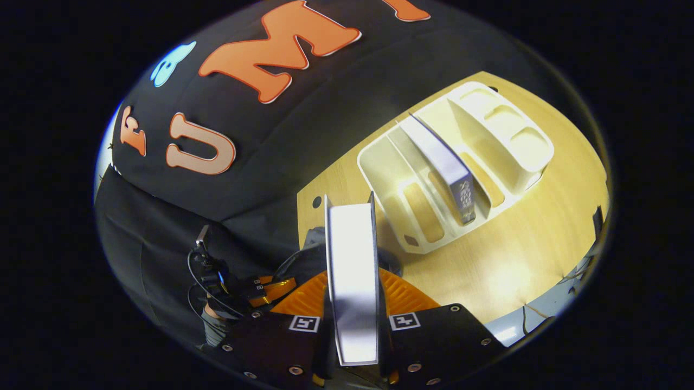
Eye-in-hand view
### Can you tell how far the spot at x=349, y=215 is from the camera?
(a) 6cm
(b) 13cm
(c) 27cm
(b) 13cm

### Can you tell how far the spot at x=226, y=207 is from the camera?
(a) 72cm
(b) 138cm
(a) 72cm

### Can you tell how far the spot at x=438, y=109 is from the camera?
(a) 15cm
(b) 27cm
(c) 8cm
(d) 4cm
(b) 27cm

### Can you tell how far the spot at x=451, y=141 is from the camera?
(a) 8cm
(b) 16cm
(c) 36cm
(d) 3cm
(c) 36cm

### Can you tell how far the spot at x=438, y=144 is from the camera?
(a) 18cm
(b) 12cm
(a) 18cm

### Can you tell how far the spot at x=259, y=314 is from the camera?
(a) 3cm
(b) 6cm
(b) 6cm

